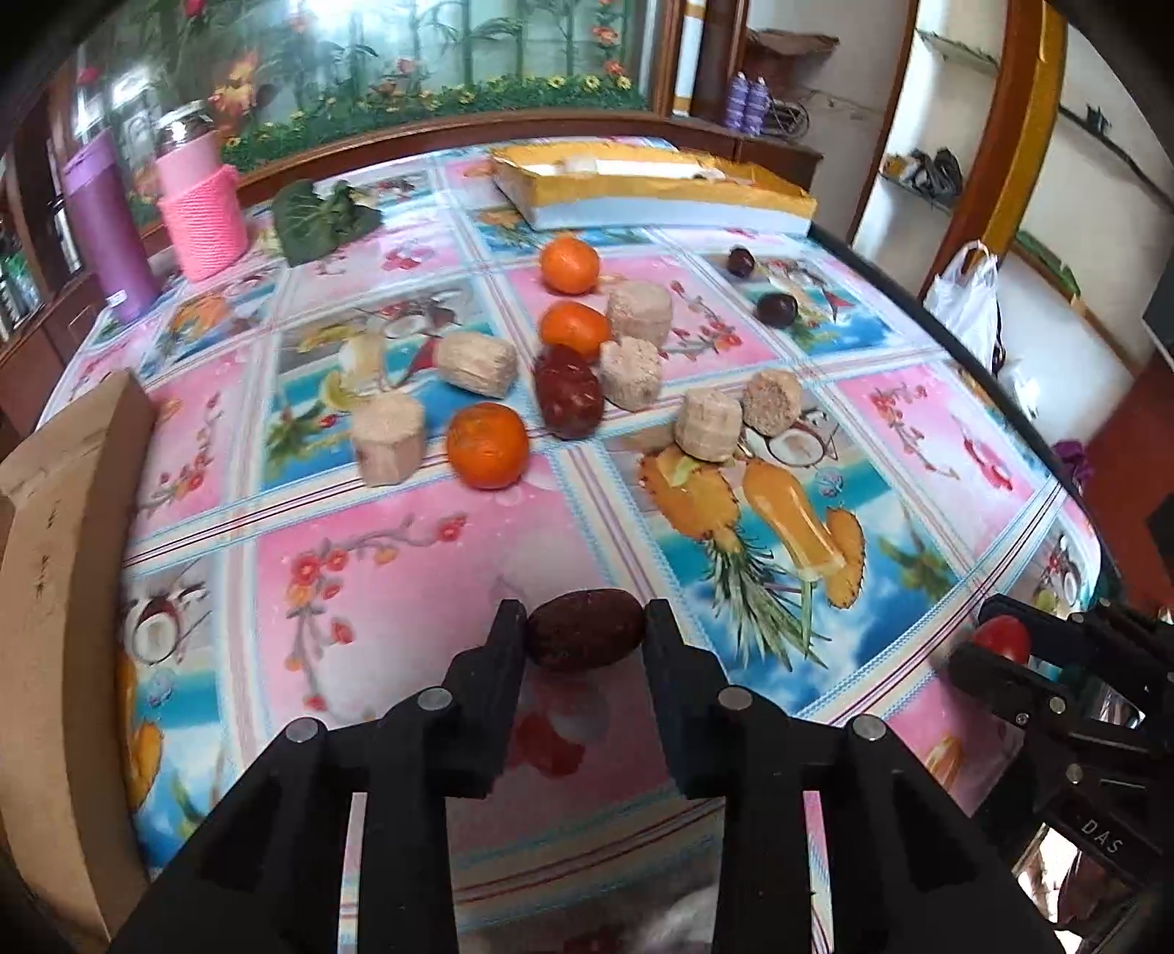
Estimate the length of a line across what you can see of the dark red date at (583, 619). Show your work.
Real span ≈ 2.1 cm
Edge pixels: (579, 591), (592, 669)
Apparent span = √((592 - 579)² + (669 - 591)²) = 79 px
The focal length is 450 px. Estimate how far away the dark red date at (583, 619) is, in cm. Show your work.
Depth = focal length × real span / apparent span = 450 × 2.1 / 79 = 12.0 cm
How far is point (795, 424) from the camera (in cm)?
19.7
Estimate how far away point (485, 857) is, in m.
0.091
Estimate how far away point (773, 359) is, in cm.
22.7
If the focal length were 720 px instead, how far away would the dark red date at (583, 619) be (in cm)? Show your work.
Depth = focal length × real span / apparent span = 720 × 2.1 / 79 = 19.1 cm
